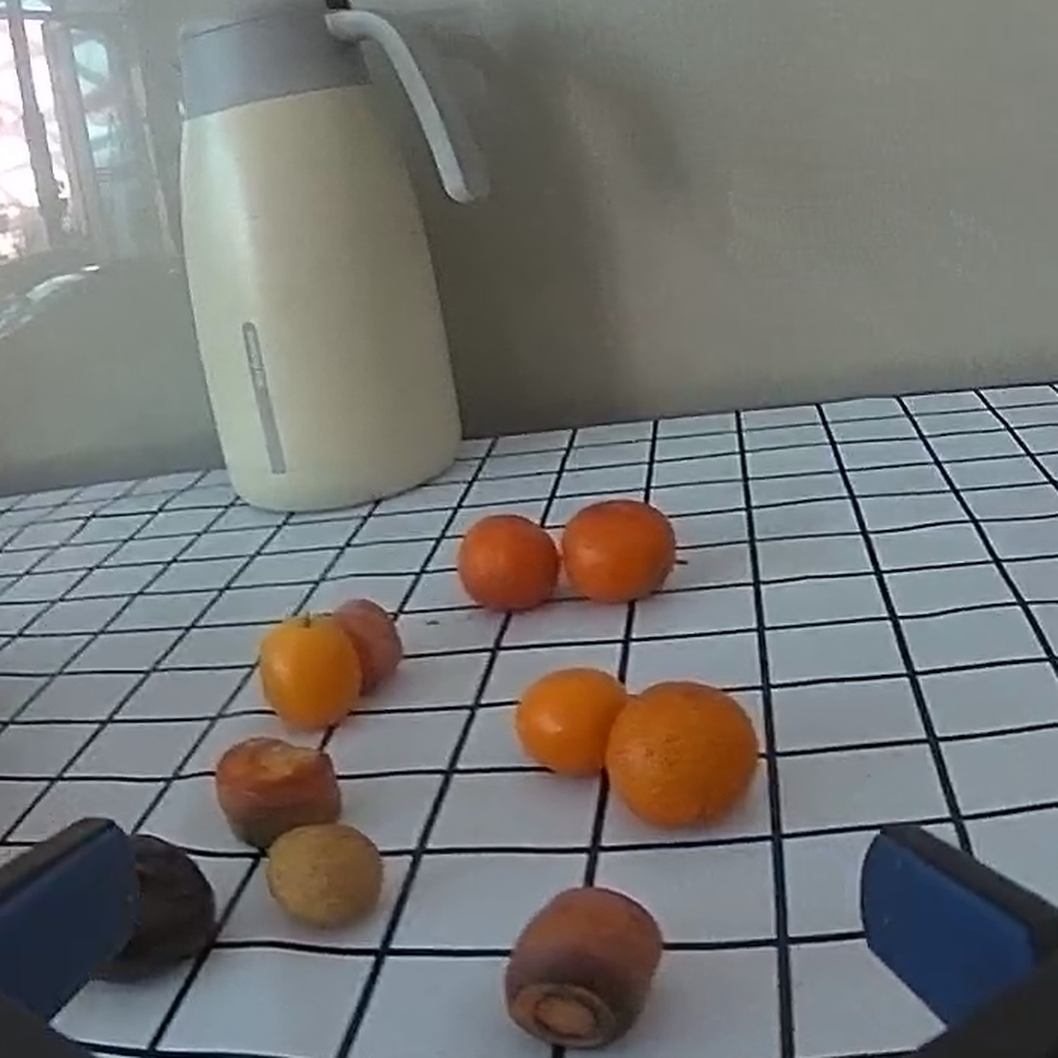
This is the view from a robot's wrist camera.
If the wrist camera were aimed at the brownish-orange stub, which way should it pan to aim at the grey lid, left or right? Left.
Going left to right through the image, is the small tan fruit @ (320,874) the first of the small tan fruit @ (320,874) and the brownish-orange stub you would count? Yes.
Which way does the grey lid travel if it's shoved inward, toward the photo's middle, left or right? Right.
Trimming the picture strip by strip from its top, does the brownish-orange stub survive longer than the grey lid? Yes.
